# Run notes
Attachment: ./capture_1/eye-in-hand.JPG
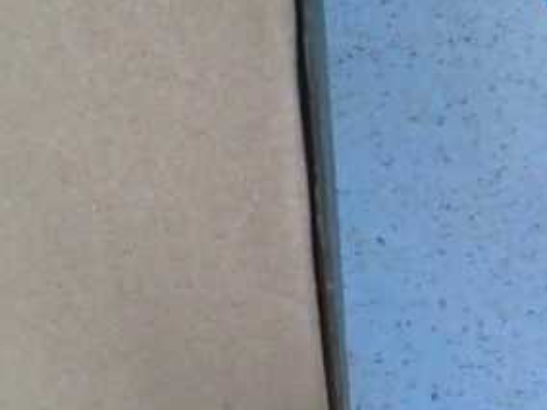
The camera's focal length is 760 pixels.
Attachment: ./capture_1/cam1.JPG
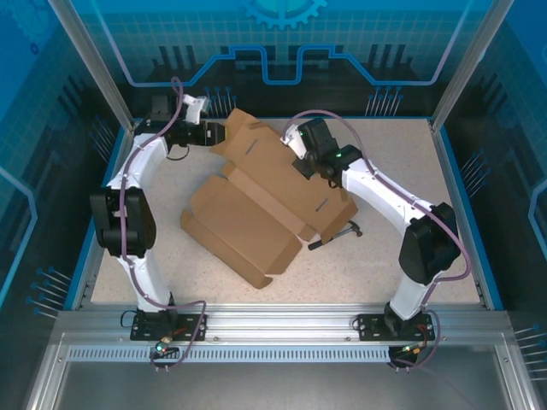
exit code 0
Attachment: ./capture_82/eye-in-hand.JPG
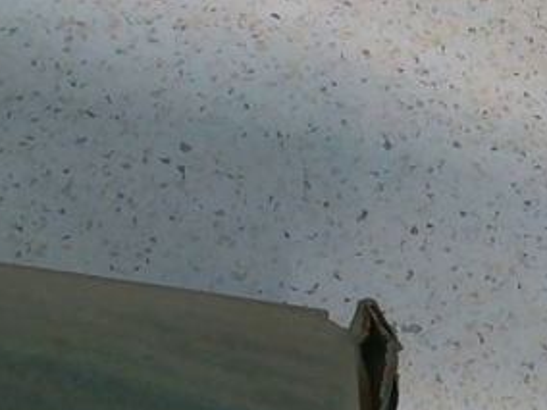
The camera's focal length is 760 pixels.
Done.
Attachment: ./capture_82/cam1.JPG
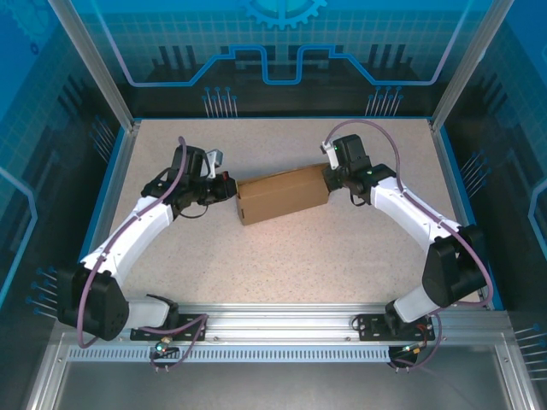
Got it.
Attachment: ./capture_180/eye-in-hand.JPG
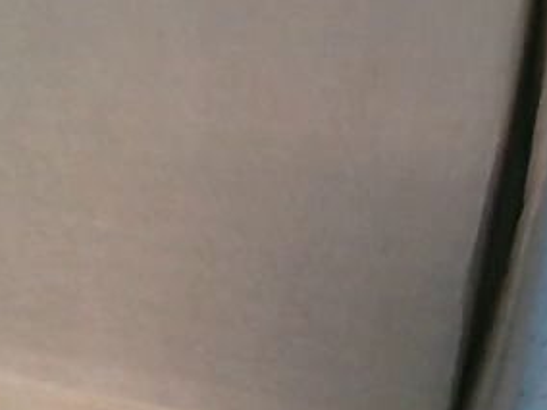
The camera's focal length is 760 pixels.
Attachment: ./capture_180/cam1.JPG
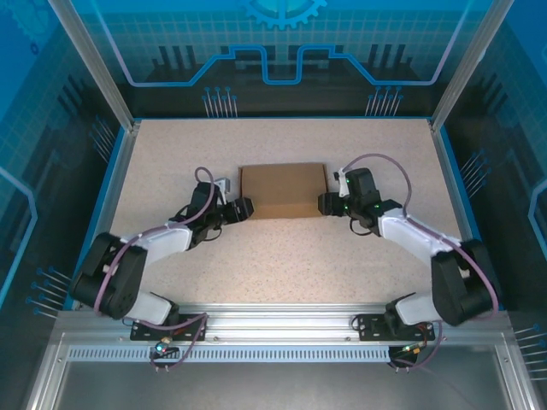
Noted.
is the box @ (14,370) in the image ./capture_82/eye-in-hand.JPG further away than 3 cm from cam yes
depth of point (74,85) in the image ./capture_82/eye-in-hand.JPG 30.0 cm
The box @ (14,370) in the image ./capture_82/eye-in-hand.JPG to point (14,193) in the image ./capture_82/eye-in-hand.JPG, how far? 21.3 cm
